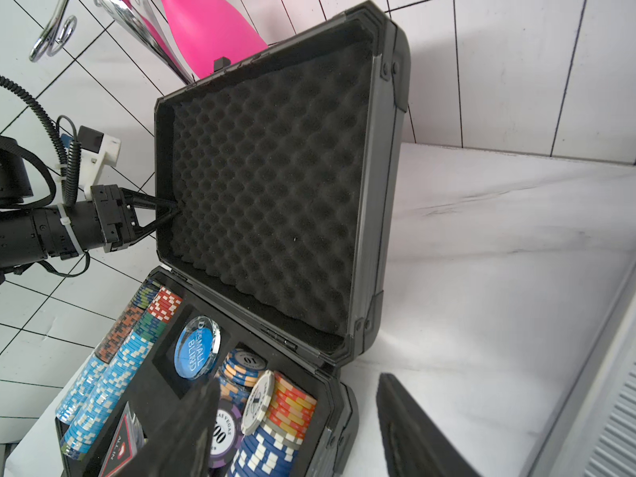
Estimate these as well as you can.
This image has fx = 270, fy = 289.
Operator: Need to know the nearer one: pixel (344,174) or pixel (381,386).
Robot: pixel (381,386)
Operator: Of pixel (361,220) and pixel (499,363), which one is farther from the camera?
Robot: pixel (499,363)
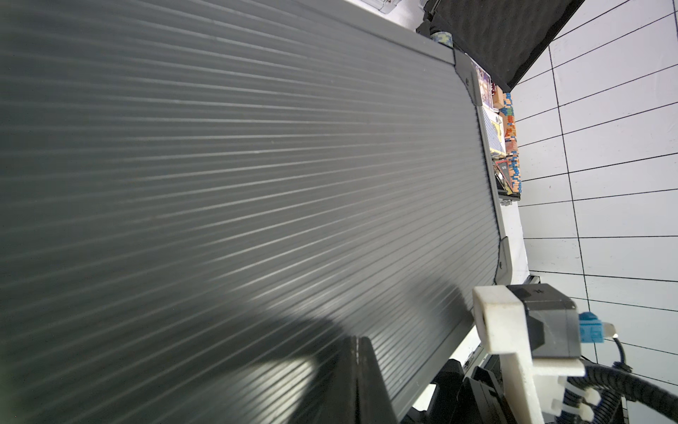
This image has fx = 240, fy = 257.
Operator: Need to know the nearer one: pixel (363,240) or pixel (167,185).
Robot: pixel (167,185)
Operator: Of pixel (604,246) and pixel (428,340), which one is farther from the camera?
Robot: pixel (604,246)
